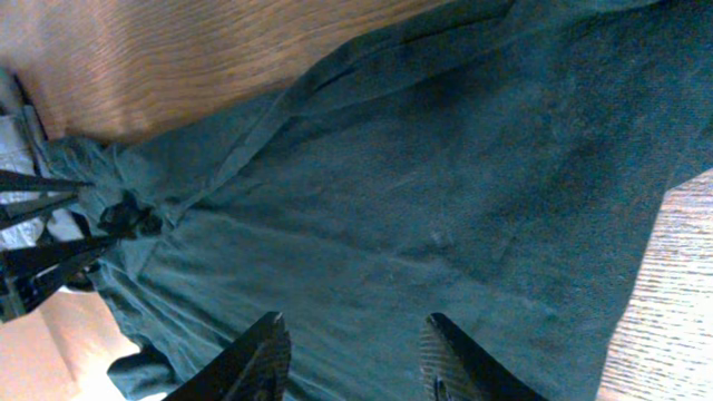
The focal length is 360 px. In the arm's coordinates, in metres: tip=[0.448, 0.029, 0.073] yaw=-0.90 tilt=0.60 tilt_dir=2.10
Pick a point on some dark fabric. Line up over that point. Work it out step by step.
Dark fabric: at (441, 183)
Where the gripper would land: (457, 227)
Gap right in the image ≈ -0.009 m
Gap up in the image ≈ 0.019 m
Image right, in the arm's axes = (cos(yaw), sin(yaw)) = (cos(-0.90), sin(-0.90)) = (0.622, -0.783)
Image up, in the arm's axes = (-sin(yaw), cos(yaw)) = (0.783, 0.622)
Move = gap right × image right + gap up × image up = -0.009 × (0.622, -0.783) + 0.019 × (0.783, 0.622) = (0.009, 0.019) m
New position = tip + move = (0.448, 0.029) + (0.009, 0.019) = (0.457, 0.048) m
Distance to move = √(0.009² + 0.019²) = 0.021 m
Lined up already (within 0.02 m)? 0.021 ≥ 0.02, so no
